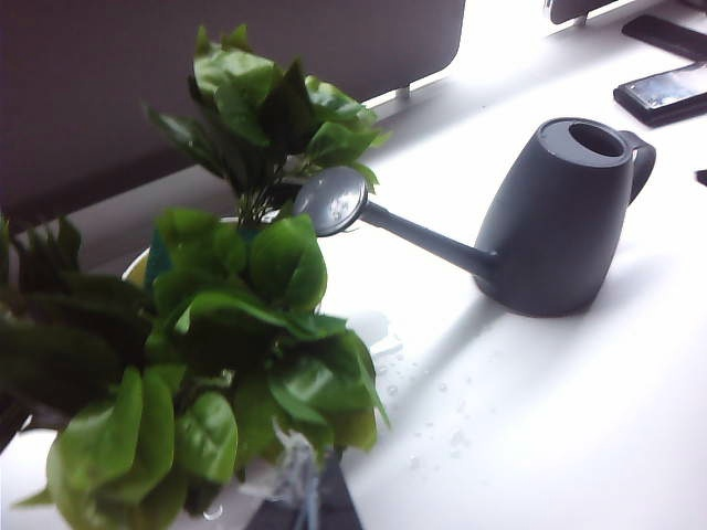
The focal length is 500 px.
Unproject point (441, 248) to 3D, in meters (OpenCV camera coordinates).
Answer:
(0.070, -0.016, 0.449)

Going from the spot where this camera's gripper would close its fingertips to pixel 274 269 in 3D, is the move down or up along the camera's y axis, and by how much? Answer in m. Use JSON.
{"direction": "up", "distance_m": 0.036}

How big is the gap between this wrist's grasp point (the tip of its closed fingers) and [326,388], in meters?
0.161

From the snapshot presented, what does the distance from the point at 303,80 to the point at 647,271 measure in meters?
0.432

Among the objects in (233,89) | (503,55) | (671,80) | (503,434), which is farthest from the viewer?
(503,55)

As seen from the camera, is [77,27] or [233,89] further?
[77,27]

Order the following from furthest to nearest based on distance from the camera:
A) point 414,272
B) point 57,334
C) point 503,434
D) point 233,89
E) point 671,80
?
point 671,80 > point 414,272 > point 503,434 > point 233,89 > point 57,334

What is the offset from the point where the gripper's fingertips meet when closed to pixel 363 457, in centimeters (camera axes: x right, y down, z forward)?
(1.0, 12.9, 34.3)

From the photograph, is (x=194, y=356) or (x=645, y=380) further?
(x=645, y=380)

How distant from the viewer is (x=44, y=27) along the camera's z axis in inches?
17.90

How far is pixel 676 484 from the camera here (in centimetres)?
41.6

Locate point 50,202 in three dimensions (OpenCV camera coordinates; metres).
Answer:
(-0.349, -0.071, 0.563)

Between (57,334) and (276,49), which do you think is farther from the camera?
(276,49)

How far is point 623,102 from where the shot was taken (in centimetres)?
75.1

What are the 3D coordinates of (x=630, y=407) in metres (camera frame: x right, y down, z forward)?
(0.244, 0.129, 0.459)

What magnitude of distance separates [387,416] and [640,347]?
0.266m

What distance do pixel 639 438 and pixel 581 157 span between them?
0.250 metres

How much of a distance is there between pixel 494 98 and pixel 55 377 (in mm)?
718

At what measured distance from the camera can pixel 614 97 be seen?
764mm

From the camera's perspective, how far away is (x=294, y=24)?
23.28 inches

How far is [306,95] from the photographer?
1.216 feet

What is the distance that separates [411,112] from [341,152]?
42.5cm

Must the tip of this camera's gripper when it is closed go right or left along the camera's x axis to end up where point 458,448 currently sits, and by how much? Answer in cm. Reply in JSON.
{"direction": "right", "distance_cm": 9.3}

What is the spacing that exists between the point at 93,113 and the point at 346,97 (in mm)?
292

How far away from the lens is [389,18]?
0.664m

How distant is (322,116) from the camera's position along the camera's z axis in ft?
1.249

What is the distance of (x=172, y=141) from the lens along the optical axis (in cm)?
37.8
